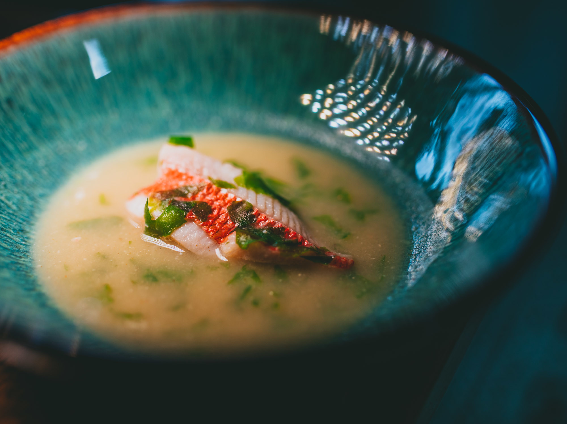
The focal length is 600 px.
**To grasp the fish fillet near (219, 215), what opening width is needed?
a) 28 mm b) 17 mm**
a

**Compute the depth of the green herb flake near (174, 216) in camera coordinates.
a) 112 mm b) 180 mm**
b

